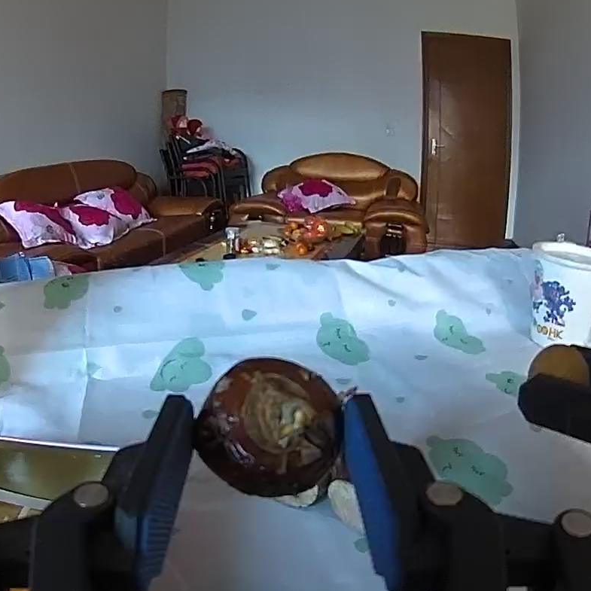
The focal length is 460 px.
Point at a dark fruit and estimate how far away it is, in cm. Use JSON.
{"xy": [270, 427], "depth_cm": 10.9}
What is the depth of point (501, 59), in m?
3.558
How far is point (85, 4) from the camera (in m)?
3.044
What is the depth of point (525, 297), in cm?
46.9
